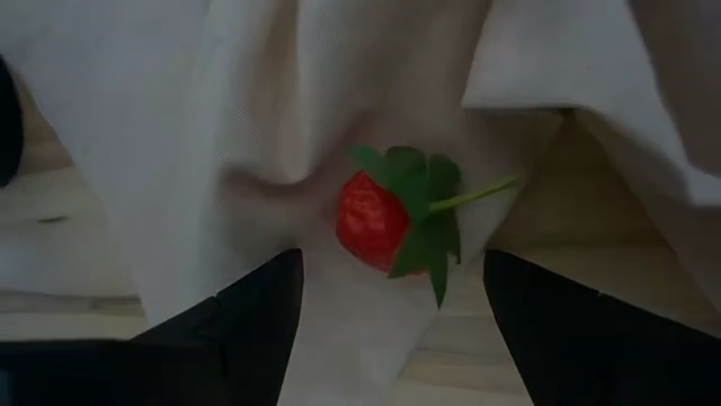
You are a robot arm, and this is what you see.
Direction check: does moving the beige cloth @ (211, 99) to the green leaf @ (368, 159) mean going left or right in the image? Right
If the robot picked up the small red strawberry @ (397, 224), would it need to carry it left or right to reach the beige cloth @ (211, 99)? Left
Relative to where the green leaf is in the frame, is the small red strawberry @ (397, 224) up or down? Down
